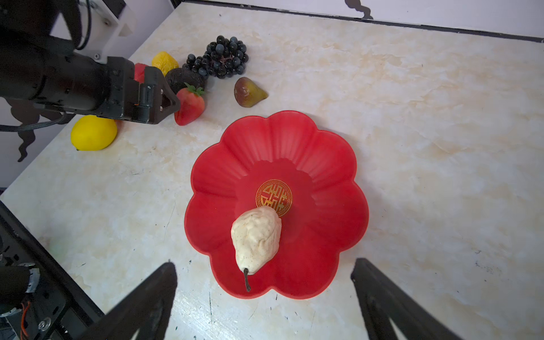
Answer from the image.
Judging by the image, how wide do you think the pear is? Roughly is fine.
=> 2 in
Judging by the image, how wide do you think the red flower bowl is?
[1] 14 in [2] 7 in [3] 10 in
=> 3
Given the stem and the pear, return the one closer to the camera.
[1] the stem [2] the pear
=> 1
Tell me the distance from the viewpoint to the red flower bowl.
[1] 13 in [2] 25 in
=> 1
